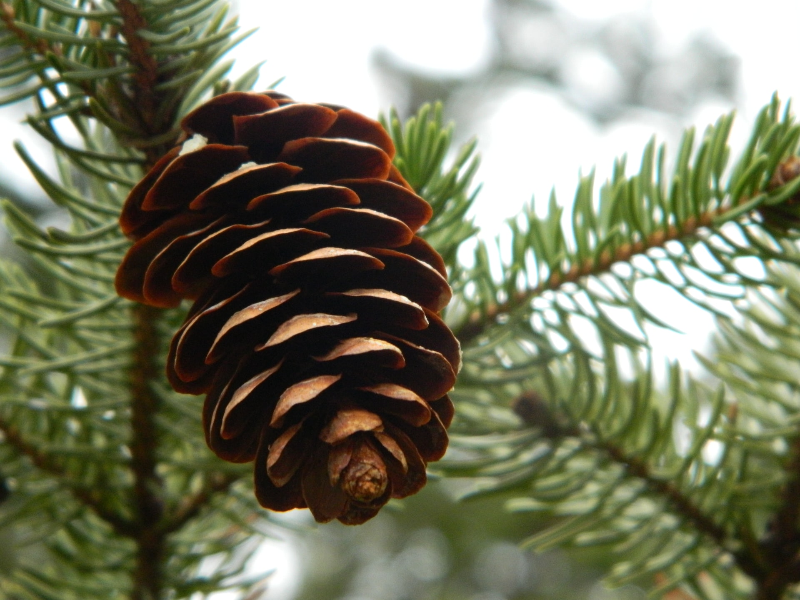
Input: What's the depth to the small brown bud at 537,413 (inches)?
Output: 6.2 in.
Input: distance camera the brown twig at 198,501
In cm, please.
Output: Around 15.6 cm.
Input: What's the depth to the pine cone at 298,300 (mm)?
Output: About 120 mm.
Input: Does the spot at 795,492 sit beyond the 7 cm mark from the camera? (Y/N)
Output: Y
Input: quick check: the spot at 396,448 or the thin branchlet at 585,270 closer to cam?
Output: The spot at 396,448, by the look of it.
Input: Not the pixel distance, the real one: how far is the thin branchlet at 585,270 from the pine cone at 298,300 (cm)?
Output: Best guess: 4.6 cm.
